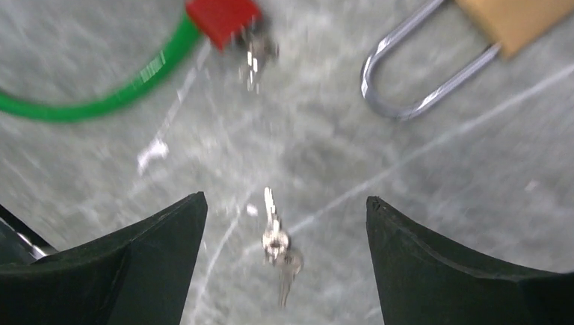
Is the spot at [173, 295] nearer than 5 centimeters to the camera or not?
No.

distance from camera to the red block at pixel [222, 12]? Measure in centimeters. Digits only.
18.3

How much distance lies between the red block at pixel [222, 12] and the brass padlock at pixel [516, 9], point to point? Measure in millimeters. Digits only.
155

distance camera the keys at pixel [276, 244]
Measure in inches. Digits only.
8.9

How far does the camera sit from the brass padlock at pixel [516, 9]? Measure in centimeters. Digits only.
15.9

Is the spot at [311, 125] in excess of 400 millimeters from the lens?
No.

